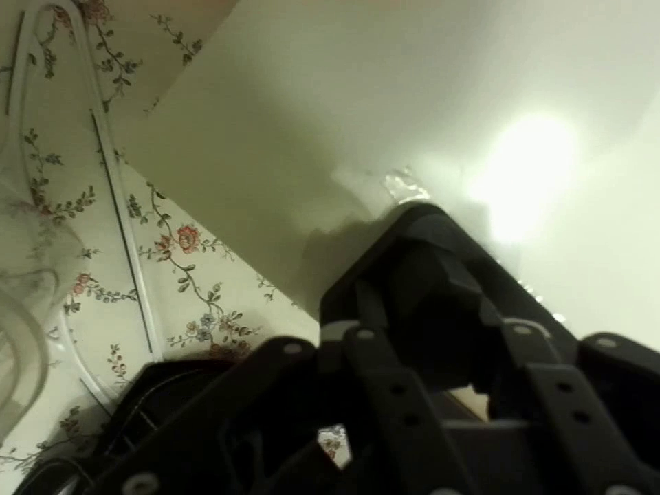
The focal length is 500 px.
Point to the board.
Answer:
(269, 137)

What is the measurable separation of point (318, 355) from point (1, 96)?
0.437 m

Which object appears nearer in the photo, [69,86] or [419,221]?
[419,221]

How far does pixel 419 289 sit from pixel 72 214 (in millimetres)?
407

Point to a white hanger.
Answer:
(112,171)

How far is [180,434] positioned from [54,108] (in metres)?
0.436

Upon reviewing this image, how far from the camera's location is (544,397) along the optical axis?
9.5 cm

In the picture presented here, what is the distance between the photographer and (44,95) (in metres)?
0.436

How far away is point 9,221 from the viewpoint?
43.7 centimetres

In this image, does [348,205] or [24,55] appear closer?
[348,205]

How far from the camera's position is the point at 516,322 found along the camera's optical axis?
13.4 centimetres

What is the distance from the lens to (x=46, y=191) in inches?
17.68

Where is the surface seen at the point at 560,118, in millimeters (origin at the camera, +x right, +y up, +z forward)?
(78, 44, 172)

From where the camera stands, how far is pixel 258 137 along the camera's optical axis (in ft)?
0.591

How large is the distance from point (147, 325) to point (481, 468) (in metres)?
0.450

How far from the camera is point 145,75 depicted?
0.451 m

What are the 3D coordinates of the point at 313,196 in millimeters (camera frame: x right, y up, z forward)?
(-6, 19, 185)

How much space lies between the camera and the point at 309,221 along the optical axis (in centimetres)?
18.8
